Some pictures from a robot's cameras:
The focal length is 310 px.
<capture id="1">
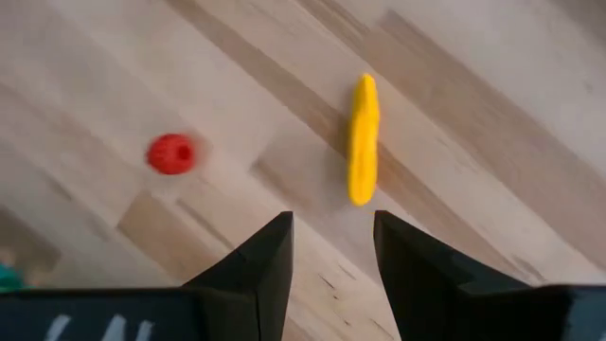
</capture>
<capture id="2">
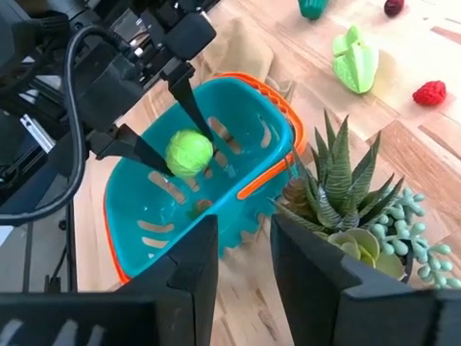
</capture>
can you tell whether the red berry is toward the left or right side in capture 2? right
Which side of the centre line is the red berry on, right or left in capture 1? left
